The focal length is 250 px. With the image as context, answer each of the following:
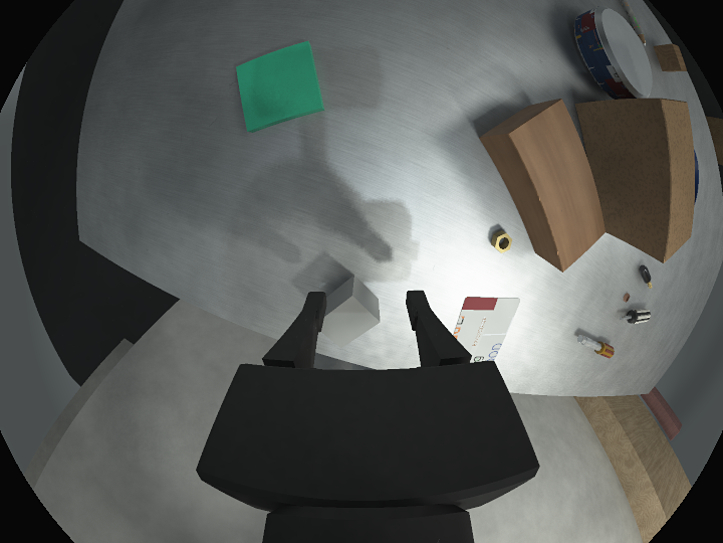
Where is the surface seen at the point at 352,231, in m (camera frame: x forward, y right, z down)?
(0.153, -0.005, -0.025)

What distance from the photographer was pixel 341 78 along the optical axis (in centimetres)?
11.3

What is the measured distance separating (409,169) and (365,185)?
0.03 metres

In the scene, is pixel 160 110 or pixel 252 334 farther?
pixel 252 334

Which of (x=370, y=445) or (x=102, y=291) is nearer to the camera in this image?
(x=370, y=445)

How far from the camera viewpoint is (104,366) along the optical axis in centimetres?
85.9

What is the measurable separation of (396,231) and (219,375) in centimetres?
42.1

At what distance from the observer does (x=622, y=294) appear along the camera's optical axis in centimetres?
17.1

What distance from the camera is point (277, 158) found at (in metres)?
0.13

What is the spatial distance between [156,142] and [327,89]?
0.14m

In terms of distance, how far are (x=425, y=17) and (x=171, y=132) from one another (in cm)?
19.0

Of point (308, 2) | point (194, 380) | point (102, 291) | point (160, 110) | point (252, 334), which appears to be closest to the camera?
point (308, 2)

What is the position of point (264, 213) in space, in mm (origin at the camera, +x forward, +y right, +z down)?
(149, -63, -38)

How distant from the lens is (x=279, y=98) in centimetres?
11.1

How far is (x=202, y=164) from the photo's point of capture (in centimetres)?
13.3

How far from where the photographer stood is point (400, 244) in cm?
15.6

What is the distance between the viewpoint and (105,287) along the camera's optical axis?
940 millimetres

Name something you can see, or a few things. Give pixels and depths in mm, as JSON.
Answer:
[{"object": "card", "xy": [485, 325], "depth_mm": 183}, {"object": "block", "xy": [349, 312], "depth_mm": 146}, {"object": "screwdriver", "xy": [598, 347], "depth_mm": 187}, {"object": "nut", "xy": [505, 242], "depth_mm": 151}, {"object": "tile", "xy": [279, 86], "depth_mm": 108}]
